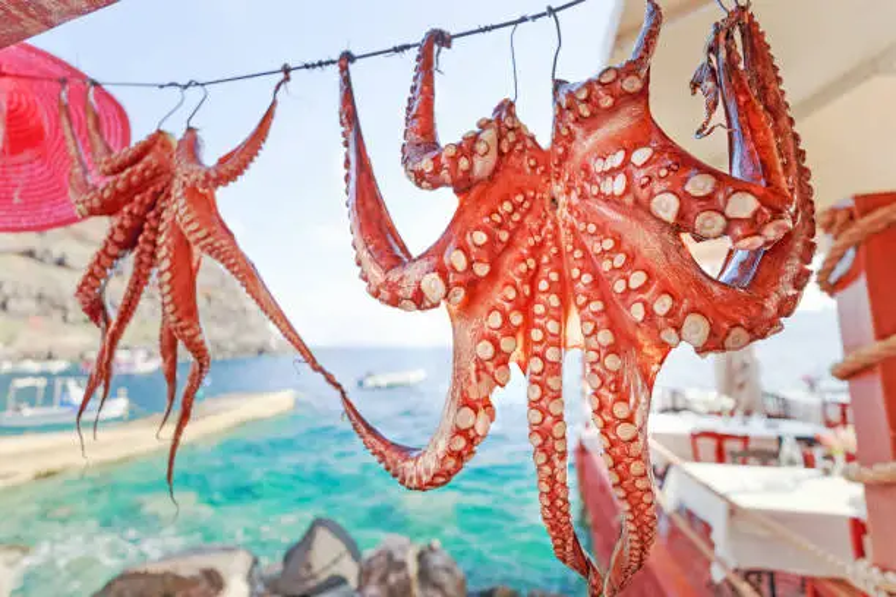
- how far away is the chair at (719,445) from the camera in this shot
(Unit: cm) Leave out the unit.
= 405.6
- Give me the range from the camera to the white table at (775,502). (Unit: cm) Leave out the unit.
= 251.5
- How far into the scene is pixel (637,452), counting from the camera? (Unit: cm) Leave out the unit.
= 107.5
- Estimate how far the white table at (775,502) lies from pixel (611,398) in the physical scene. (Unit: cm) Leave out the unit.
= 195.5
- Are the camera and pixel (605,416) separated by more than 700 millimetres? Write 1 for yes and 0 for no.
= 1
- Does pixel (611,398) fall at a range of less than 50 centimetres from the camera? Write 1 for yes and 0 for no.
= 0
